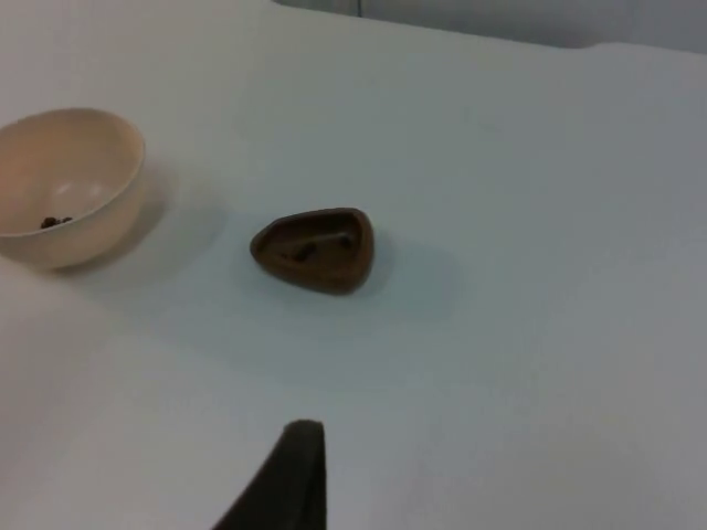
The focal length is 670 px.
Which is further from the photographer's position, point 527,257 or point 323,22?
point 323,22

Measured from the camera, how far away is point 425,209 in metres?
0.559

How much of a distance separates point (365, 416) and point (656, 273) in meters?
0.243

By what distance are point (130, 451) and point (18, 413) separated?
8.8cm

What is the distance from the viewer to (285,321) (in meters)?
0.491

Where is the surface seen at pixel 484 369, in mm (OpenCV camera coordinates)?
(89, 57, 454)

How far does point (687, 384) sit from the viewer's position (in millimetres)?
438

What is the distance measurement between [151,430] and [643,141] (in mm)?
471

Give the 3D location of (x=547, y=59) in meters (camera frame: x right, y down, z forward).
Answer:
(0.198, -0.229, 0.690)

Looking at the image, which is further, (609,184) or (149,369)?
(609,184)

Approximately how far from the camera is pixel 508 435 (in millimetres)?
422

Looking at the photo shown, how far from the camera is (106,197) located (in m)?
0.578

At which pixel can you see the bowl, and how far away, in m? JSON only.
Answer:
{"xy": [65, 183], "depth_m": 0.582}

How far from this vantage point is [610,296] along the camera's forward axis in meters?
0.488

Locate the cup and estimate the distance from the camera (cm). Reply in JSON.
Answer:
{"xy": [315, 250], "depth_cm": 53.1}

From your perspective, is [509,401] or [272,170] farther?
[272,170]

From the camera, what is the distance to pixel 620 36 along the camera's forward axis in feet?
2.305

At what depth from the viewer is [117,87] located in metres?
0.701

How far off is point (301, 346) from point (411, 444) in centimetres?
10.7
